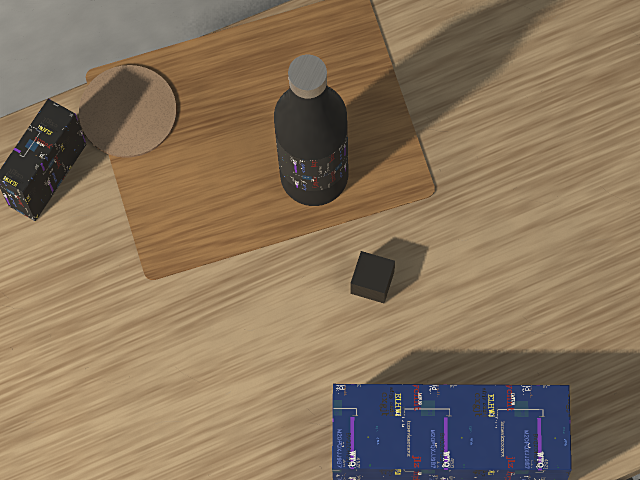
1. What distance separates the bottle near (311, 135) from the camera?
175 centimeters
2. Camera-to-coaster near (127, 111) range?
192 centimeters
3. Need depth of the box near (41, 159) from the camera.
184 centimeters
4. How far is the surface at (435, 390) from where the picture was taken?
177 centimeters
